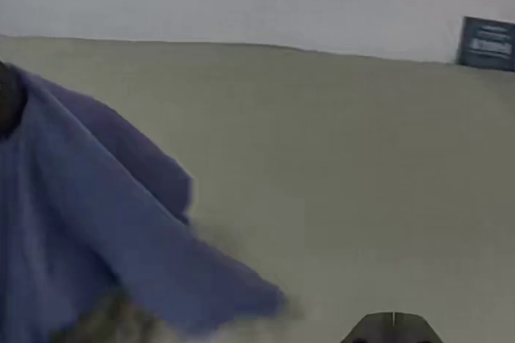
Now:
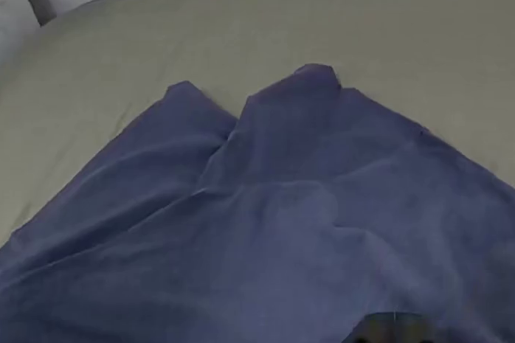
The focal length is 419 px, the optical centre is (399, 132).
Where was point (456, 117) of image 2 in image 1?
[270, 251]
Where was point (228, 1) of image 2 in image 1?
[99, 73]
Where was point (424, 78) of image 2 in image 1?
[251, 203]
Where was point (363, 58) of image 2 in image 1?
[200, 170]
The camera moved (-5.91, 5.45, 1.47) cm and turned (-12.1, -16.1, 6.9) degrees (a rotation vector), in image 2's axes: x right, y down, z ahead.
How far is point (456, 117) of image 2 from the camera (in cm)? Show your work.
Match in image 1: (270, 251)
Lens distortion: too large to triangulate
Depth ≈ 42.3 cm
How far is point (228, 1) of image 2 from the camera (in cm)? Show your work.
Match in image 1: (99, 73)
Lens distortion: too large to triangulate
Depth ≈ 82.4 cm
